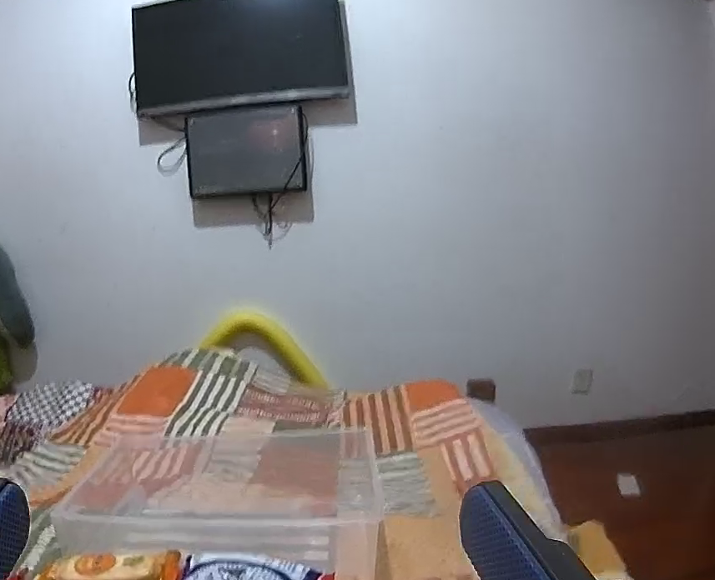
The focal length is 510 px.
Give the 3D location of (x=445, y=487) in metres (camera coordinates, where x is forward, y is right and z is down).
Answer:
(0.642, 0.124, 0.255)

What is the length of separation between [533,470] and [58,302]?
1734 millimetres

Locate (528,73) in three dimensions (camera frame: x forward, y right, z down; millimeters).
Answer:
(1681, 645, -776)

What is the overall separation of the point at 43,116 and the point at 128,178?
17.92 inches

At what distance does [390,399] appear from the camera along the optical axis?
90.7 cm

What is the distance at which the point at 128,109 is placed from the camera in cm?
163.5

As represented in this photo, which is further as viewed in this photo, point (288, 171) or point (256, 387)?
point (288, 171)

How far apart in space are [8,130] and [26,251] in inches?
19.80

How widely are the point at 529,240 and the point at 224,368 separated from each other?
1209 millimetres

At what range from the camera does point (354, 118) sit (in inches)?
66.24

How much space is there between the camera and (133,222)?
1696mm

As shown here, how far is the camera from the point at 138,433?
0.79 m

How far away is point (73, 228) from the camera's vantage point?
1683 millimetres

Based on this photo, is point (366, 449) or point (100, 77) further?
point (100, 77)

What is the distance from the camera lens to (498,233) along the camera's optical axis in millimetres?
1765

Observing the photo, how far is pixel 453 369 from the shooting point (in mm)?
1838

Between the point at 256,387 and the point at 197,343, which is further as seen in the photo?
the point at 197,343

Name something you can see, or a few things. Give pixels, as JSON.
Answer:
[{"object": "box", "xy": [223, 499]}]
